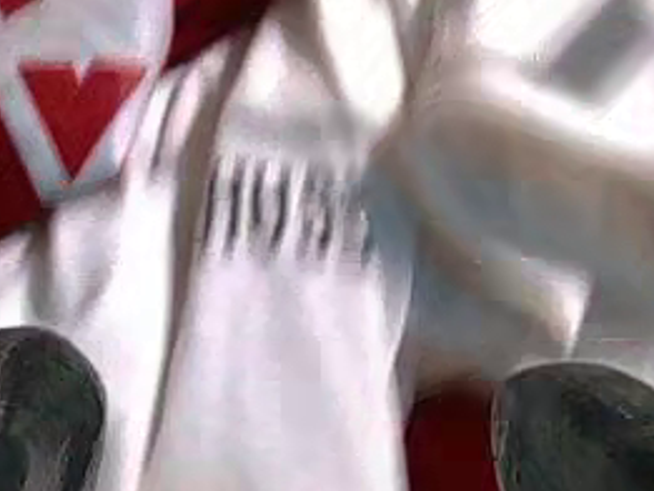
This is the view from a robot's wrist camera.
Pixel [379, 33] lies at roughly two hundred twenty-seven millimetres from the camera.
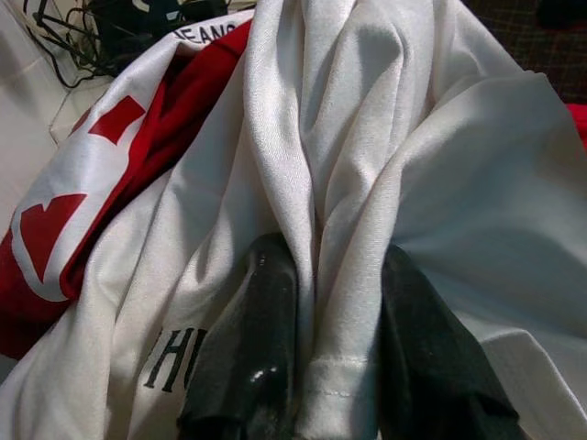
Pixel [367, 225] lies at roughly seventy-five millimetres from the camera.
